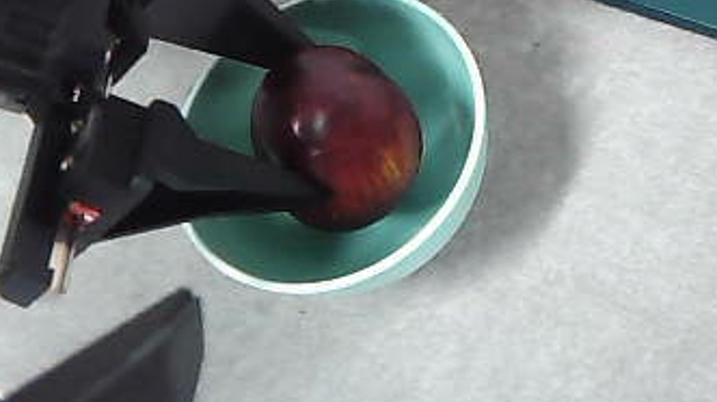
By how much should the gripper move forward to bring its tips level with the teal bowl at (268, 249)? Answer in centimeters. No need to be exact. Spell it out. Twenty-one centimetres.
Left/right offset of the teal bowl at (268, 249) with respect to the end effector? Answer in centimeters. No need to be exact. Spell it out. Left by eight centimetres.
